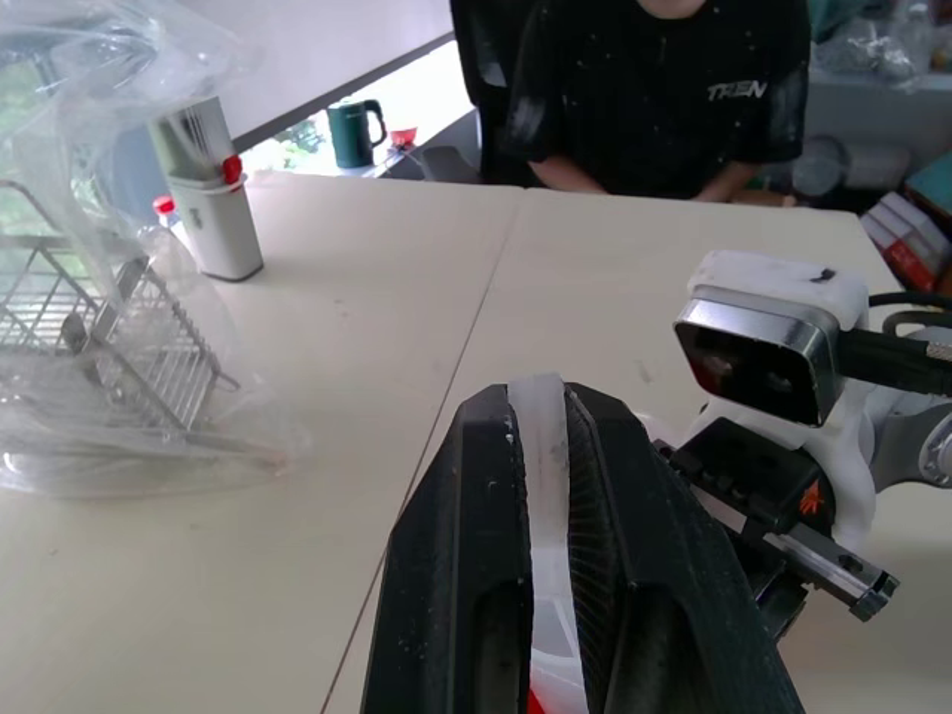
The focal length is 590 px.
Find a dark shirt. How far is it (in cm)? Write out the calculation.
Location: (655, 88)
Opposite edges: (510, 101), (806, 101)
Span in pixels = 806 - 510 = 296 px
Actual span ≈ 47.1 cm
Depth = focal length · actual span / span in pixels = 590 · 47.1 / 296 = 93.9 cm
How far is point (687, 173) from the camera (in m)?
0.996
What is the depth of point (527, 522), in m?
0.065
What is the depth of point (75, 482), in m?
0.367
